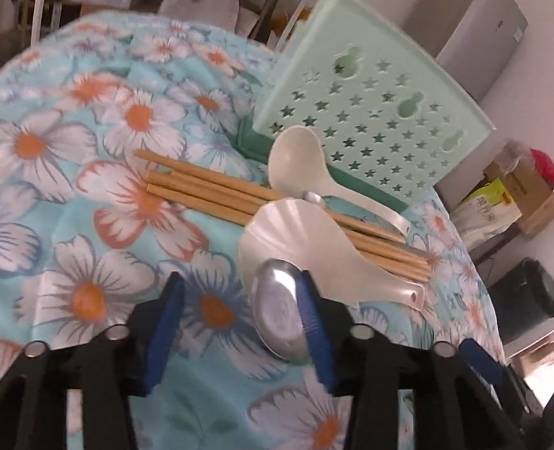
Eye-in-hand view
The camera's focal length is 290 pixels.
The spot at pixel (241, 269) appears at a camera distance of 0.13 m.
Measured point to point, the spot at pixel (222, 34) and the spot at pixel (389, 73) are 0.26 m apart.
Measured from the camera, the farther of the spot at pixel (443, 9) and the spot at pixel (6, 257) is the spot at pixel (443, 9).
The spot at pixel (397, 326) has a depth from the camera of 0.18 m.
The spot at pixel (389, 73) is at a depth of 0.16 m.
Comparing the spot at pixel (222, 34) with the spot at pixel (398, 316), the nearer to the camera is the spot at pixel (398, 316).
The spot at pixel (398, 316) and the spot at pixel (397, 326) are 0.01 m apart.
